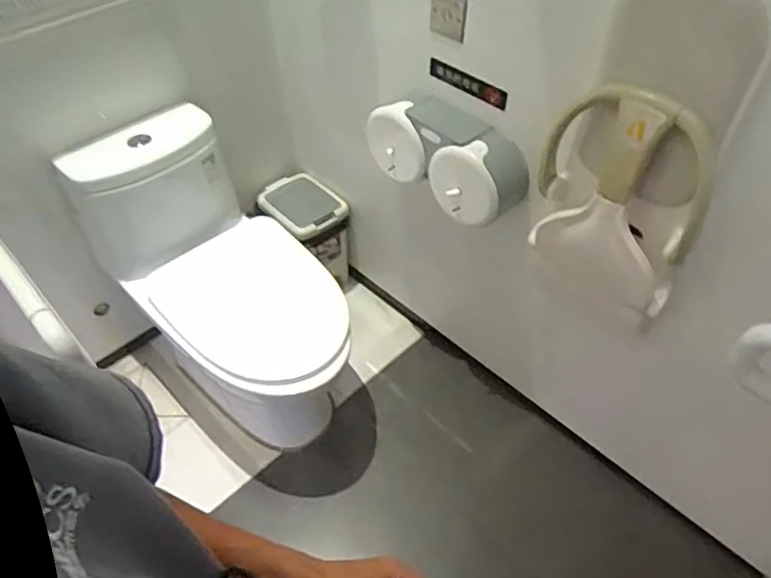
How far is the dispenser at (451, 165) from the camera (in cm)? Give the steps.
Edges: (375, 108), (518, 202)
Physical size ≈ 37.4 cm
Apparent size = √((518 - 375)² + (202 - 108)²) = 171 px
Focal length ≈ 590 px
Distance from the camera = focal length · physical size / apparent size = 590 · 37.4 / 171 = 129.0 cm
